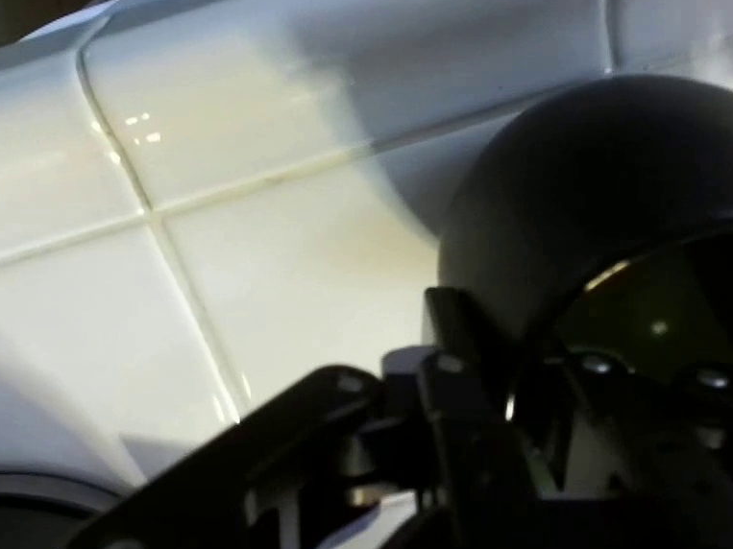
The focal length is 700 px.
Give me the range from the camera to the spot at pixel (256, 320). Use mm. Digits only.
251

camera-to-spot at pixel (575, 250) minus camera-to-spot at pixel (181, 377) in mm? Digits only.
-118

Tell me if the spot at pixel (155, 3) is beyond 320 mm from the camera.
no

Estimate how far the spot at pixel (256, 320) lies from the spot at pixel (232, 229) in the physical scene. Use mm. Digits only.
37

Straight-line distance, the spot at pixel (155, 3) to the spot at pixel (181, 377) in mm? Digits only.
130

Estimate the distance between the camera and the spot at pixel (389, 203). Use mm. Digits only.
235

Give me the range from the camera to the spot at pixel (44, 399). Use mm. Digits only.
256

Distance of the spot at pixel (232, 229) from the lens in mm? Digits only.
233

